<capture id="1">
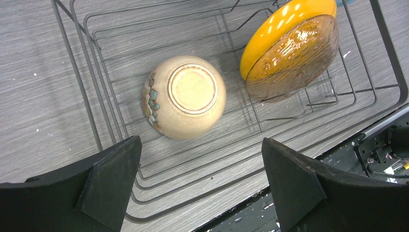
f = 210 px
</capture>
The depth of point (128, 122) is 29.7 centimetres.
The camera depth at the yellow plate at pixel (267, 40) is 25.0 centimetres.
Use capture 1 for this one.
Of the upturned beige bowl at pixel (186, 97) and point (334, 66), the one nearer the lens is the upturned beige bowl at pixel (186, 97).
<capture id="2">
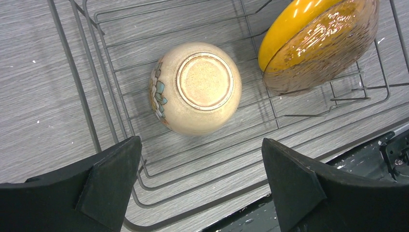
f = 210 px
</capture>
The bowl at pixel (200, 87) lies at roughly 20.9 centimetres from the camera.
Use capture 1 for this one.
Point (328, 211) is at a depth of 7.1 centimetres.
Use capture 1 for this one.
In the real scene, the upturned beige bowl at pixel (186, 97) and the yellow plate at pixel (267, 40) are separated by 11.9 centimetres, point to point.
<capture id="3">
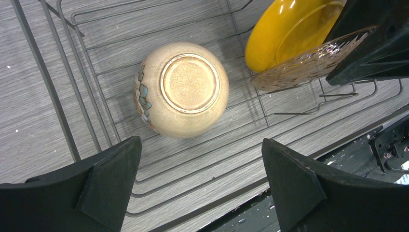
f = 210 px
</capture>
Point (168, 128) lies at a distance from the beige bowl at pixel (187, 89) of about 4.3 centimetres.
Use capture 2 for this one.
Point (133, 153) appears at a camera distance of 13.4 centimetres.
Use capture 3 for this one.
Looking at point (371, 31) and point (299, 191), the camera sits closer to point (299, 191).
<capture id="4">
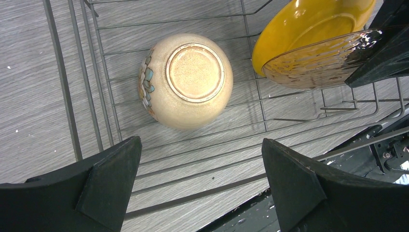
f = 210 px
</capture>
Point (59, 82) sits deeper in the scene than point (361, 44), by 8.6 centimetres.
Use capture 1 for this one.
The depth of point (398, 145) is 39.9 centimetres.
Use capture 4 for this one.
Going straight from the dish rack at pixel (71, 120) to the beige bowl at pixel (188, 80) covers 15.9 centimetres.
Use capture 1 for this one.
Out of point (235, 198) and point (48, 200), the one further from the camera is point (235, 198).
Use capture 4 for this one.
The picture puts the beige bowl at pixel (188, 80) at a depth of 20.4 centimetres.
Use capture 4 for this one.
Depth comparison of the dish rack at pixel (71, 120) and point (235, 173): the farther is point (235, 173).
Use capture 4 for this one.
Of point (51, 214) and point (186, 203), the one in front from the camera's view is point (51, 214).
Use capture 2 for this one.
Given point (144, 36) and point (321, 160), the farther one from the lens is point (321, 160).
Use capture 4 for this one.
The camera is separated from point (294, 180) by 9.7 centimetres.
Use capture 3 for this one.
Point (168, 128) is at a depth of 20.9 centimetres.
